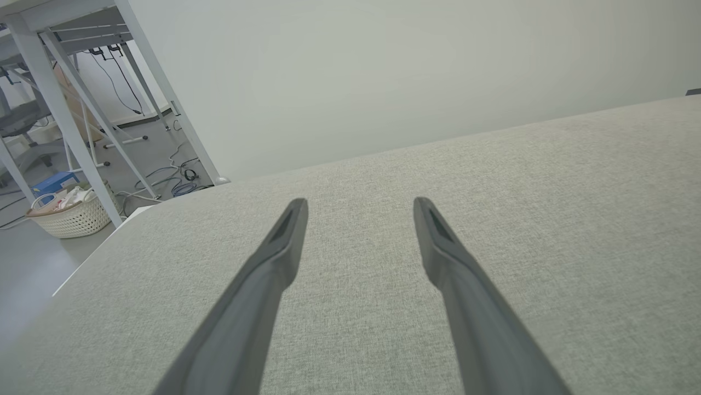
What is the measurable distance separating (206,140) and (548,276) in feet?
2.35

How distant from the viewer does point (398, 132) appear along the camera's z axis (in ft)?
2.08

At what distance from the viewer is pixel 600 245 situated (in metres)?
0.20

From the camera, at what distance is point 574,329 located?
158 millimetres

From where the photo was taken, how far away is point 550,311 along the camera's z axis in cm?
16.9

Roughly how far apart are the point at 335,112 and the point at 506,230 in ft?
1.53

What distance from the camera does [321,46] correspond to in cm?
53.1

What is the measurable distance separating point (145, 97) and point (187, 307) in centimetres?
266.3

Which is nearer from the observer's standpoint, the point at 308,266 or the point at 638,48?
the point at 308,266

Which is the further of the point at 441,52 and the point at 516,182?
the point at 441,52

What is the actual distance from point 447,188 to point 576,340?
168 millimetres

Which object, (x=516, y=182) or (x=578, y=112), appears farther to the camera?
(x=578, y=112)

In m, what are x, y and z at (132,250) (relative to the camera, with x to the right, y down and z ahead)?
(-0.273, 0.078, 0.326)

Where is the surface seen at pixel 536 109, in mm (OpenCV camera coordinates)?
(416, -176, 590)

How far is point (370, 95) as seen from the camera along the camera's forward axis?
0.58m

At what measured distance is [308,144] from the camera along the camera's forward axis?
66.0cm

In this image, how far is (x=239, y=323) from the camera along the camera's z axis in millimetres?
60

